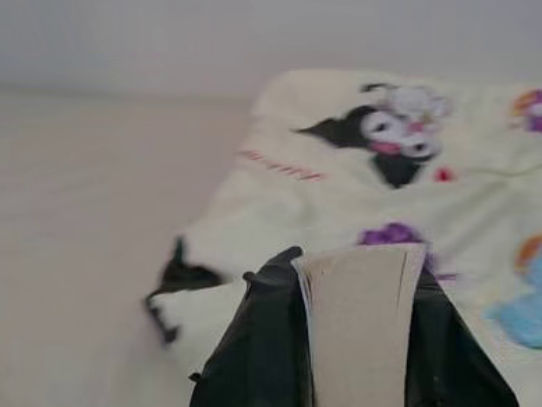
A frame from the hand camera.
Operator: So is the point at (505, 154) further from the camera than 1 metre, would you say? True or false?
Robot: False.
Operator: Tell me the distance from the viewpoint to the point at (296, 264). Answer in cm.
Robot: ~9.3 centimetres.
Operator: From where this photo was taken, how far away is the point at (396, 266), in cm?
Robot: ~8.4 centimetres.
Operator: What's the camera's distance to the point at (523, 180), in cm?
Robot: ~70.1 centimetres.
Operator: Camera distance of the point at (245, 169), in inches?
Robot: ~29.4 inches.
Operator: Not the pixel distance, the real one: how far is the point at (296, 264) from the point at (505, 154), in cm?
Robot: ~73.1 centimetres.
